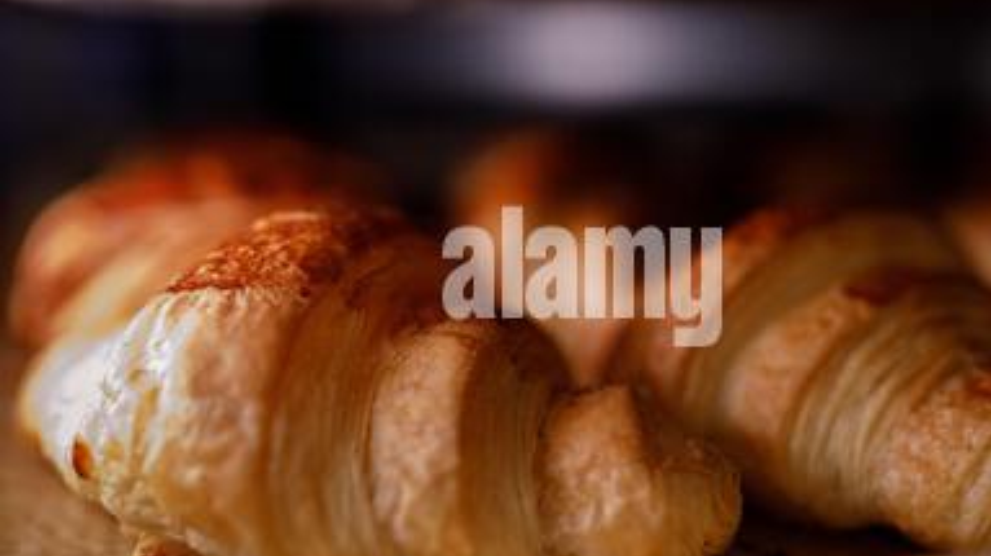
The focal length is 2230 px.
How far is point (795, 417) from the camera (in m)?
0.462
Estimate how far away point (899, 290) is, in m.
0.471
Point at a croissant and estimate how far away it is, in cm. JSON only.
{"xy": [368, 430], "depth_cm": 42.8}
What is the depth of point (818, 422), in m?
0.463
